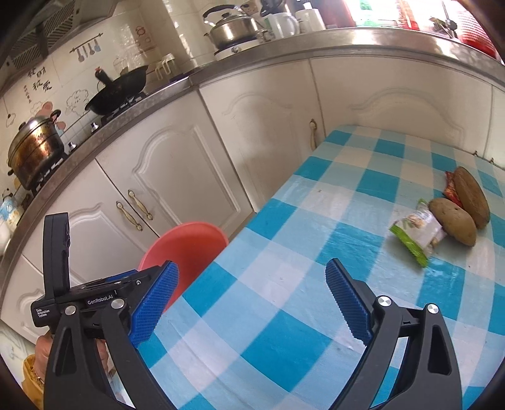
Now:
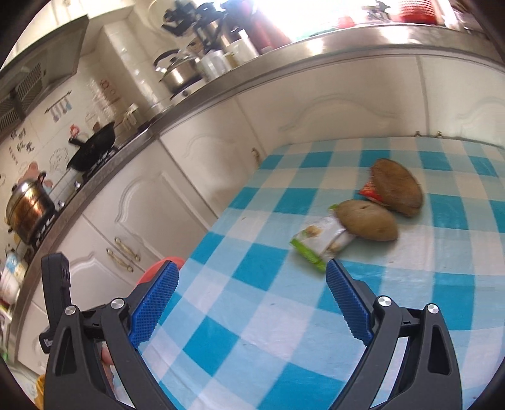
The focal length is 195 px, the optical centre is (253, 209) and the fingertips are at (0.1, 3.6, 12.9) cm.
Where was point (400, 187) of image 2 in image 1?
[476, 198]
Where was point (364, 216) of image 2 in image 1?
[459, 217]
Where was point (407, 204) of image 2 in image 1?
[483, 216]
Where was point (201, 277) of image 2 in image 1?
[268, 255]
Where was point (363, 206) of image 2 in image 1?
[455, 207]
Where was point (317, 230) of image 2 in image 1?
[419, 221]
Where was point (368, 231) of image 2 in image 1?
[461, 232]
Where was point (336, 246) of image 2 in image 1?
[436, 242]
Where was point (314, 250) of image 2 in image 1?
[418, 242]
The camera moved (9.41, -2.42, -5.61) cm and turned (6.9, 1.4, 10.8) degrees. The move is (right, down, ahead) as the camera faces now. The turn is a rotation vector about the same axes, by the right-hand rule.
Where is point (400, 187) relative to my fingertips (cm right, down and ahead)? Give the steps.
Same point in image 1: (476, 198)
Lens distortion: too large to triangulate
Estimated depth ≈ 17.9 cm
Right of the camera ≈ 17.1 cm
Down from the camera ≈ -2.6 cm
Offset = (right, down, depth) - fingertips = (17.1, -2.6, 17.9) - (0.1, 3.6, 12.9) = (17.0, -6.2, 5.0) cm
Between the fingers? no
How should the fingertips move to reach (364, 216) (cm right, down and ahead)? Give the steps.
Same point in image 1: (459, 217)
Lens distortion: too large to triangulate
Estimated depth ≈ 17.4 cm
Right of the camera ≈ 11.2 cm
Down from the camera ≈ 0.7 cm
Offset = (right, down, depth) - fingertips = (11.2, 0.7, 17.4) - (0.1, 3.6, 12.9) = (11.1, -2.9, 4.5) cm
Between the fingers? no
